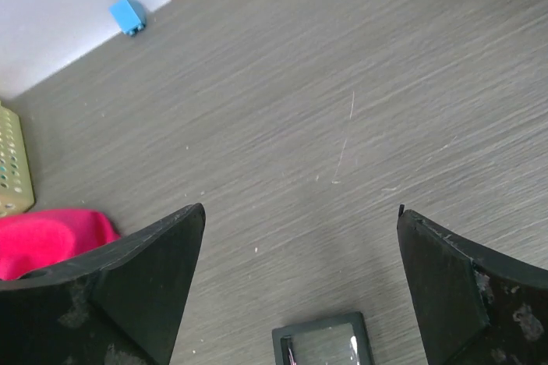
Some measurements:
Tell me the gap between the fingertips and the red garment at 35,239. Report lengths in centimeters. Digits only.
34.0
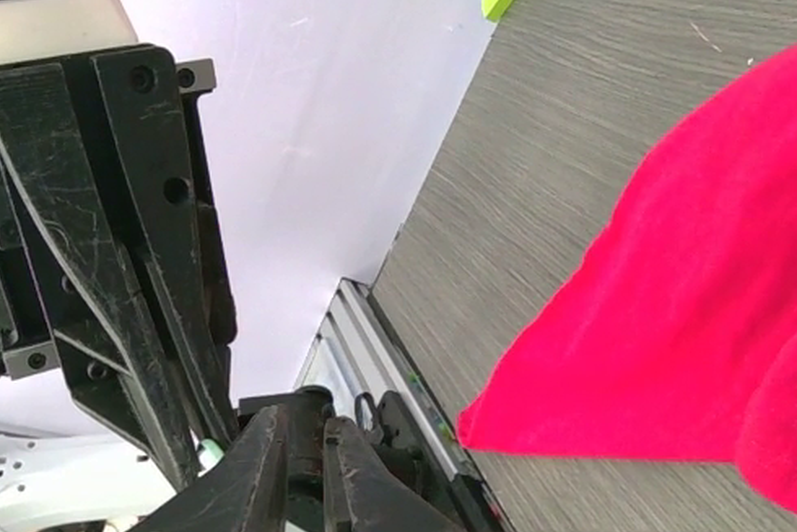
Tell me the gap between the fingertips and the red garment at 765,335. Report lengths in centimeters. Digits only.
25.2
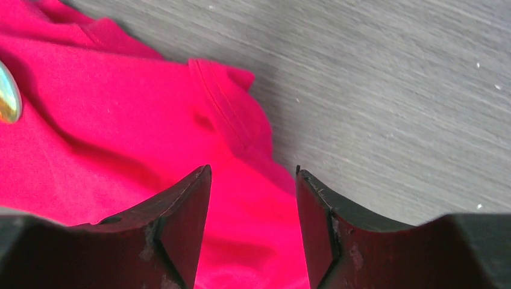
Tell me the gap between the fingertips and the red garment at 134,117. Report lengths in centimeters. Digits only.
9.2
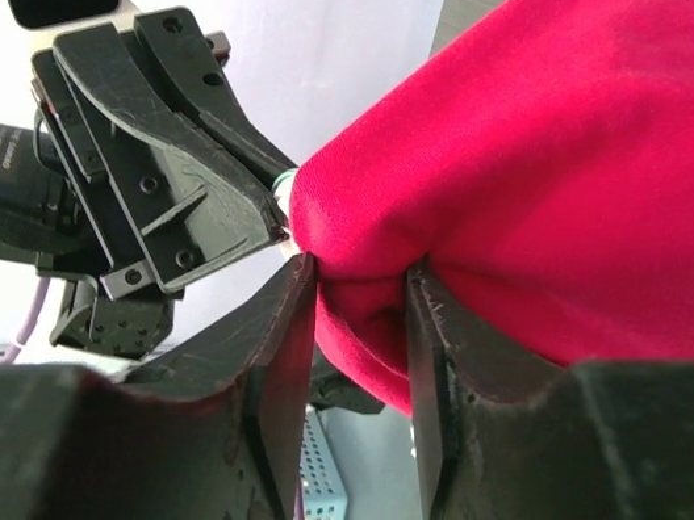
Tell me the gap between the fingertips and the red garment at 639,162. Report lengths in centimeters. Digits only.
7.6
